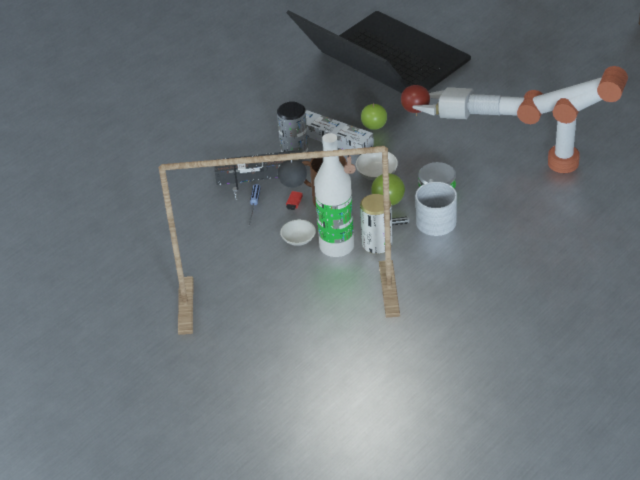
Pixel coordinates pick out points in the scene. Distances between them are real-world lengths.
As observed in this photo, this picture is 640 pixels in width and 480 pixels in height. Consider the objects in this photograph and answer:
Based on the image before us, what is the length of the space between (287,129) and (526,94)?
21.60 inches

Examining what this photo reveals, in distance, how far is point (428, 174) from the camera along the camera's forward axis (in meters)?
3.172

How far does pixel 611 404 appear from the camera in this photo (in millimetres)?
2708

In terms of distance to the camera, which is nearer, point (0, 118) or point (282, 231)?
point (282, 231)

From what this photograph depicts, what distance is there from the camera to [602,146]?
10.702 feet

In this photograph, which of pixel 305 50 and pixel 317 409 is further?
pixel 305 50

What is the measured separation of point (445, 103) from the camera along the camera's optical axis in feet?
10.497

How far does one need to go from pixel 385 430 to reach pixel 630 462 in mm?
460

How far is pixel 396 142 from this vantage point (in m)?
3.314

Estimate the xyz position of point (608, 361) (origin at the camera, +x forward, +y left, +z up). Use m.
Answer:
(2.787, -0.571, -0.240)

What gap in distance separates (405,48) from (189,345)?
3.576 feet

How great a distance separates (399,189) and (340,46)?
1.536ft

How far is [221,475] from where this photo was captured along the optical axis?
2.637 m

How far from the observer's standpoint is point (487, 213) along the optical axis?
311.9cm

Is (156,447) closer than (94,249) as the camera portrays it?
Yes

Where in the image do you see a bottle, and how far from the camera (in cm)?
(334,204), 294.0 cm

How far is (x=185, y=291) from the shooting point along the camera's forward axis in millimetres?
2925

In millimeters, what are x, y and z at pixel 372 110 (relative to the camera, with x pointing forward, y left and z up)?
(3317, -124, 305)
